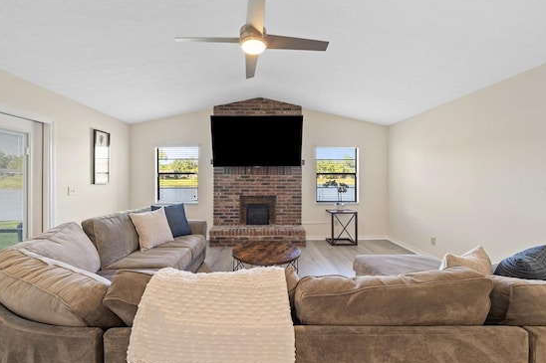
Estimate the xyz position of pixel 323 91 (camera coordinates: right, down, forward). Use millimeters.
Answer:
(799, -1443, 4445)

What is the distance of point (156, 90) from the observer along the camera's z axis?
3.97 m

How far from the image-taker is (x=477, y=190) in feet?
11.3

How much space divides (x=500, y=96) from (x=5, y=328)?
4393 millimetres

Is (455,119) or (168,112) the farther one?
(168,112)

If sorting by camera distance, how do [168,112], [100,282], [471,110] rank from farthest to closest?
[168,112] > [471,110] > [100,282]

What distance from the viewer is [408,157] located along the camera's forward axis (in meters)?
5.06

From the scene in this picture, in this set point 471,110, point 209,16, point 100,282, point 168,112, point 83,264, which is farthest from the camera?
point 168,112

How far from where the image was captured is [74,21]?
7.15 feet

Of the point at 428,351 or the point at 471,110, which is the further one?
the point at 471,110

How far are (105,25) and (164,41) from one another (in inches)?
21.5

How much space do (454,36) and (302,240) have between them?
3735 millimetres

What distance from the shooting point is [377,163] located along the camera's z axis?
5760 millimetres

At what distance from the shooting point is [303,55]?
327 cm

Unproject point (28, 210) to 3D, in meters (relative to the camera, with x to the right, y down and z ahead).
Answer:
(-2.92, 0.35, 3.07)

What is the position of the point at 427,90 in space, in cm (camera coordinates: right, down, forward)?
(205, -121, 372)

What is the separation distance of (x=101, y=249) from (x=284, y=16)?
2664 mm

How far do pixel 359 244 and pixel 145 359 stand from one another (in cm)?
495

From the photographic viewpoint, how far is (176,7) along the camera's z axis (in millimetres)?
2246

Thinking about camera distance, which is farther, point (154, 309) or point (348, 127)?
point (348, 127)

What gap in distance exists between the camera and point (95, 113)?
431cm

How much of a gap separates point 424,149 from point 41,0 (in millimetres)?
5008

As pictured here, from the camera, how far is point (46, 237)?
1.79m
